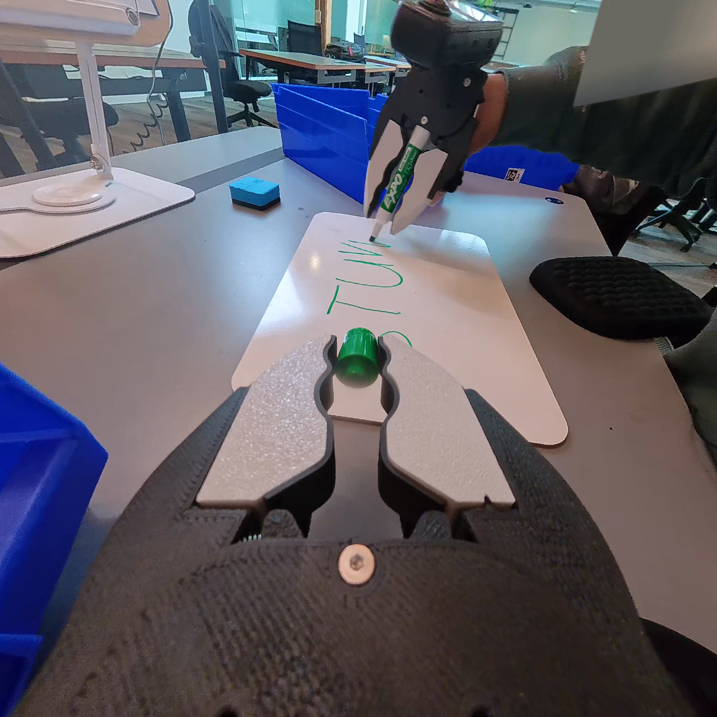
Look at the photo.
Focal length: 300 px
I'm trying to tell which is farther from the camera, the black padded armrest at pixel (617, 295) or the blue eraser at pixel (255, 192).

The blue eraser is further.

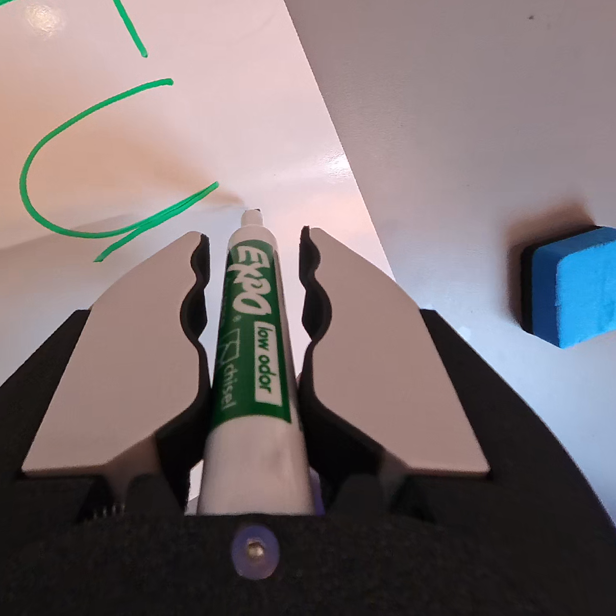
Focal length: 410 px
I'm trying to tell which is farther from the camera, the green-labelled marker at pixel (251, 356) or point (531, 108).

Point (531, 108) is further.

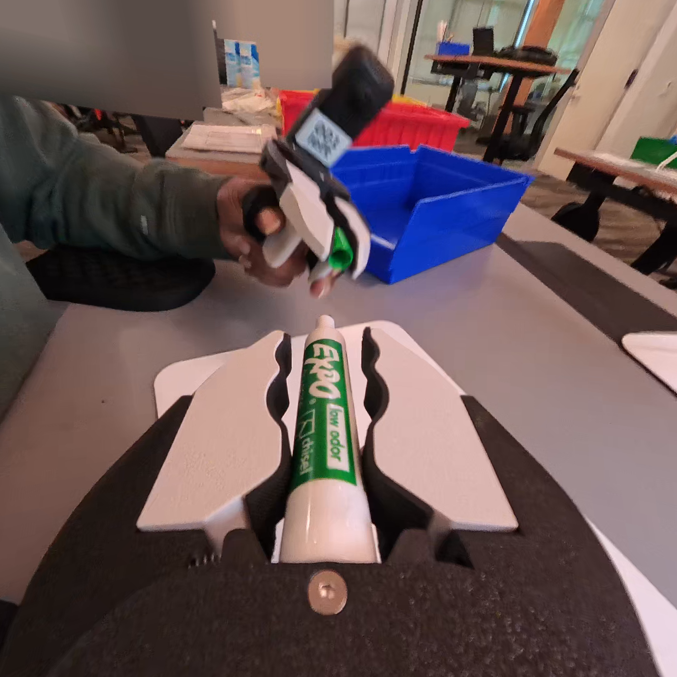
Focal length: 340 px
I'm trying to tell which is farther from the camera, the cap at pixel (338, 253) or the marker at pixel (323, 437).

The cap is further.

